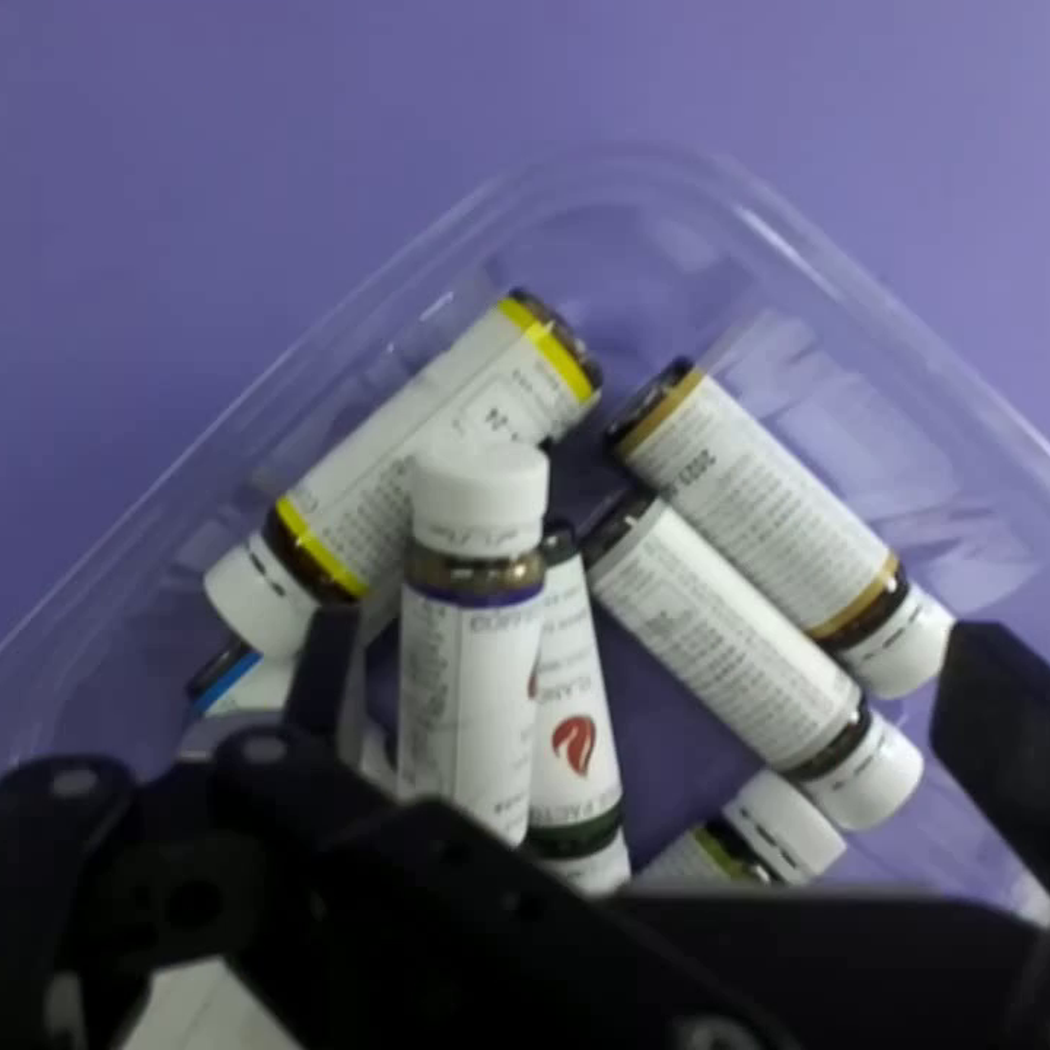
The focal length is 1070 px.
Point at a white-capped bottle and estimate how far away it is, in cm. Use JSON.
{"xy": [674, 592], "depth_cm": 20.6}
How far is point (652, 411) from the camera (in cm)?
20.8
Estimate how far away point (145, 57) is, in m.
0.230
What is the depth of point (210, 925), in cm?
11.5
